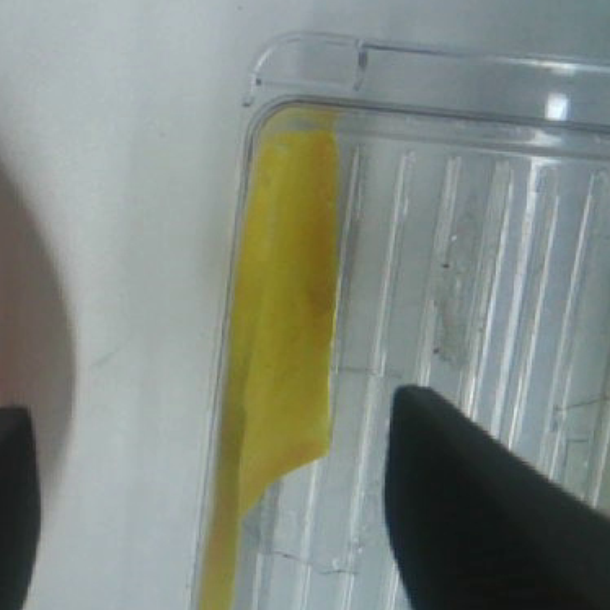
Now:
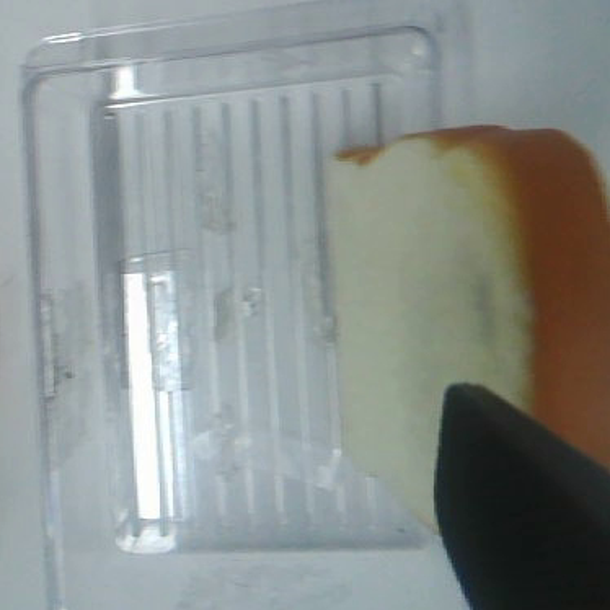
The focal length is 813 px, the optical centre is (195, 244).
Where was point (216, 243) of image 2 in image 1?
[442, 375]
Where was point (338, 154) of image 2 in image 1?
out of view
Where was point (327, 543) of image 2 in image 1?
out of view
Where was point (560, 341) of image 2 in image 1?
out of view
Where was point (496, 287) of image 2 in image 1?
out of view
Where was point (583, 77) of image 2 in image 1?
out of view
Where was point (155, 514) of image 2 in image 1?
out of view
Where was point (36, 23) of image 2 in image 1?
out of view
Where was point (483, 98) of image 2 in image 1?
out of view
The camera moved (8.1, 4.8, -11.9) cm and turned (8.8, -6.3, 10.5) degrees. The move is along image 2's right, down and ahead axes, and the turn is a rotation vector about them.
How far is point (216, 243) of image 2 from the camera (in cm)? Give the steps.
Match in image 1: (442, 375)
Lens distortion: small
With the camera's turn undone = (442, 375) rotated by (-8.8, 6.3, -10.5) degrees = (587, 455)
Parallax in x = 587 − 216 = 371 px
Pixels from centre = 587 − 195 = 392 px
Depth = (focal length × move right − pixels from centre × move ahead) / parallax = (813 × 8.1 − 392 × (-11.9)) / 371 = (6585.3 − (-4664.8)) / 371 = 11250.1 / 371 = 30.3 cm
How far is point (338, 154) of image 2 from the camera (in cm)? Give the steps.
Match in image 1: out of view, so can't triangulate
Depth ≈ 29.4 cm
